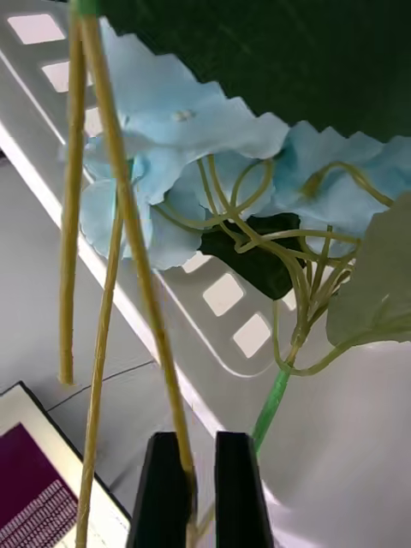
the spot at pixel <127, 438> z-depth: 1.440 m
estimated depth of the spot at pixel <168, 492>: 0.084 m
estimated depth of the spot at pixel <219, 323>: 0.158 m
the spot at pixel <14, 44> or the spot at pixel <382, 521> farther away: the spot at pixel <14, 44>
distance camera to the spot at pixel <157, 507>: 0.081 m
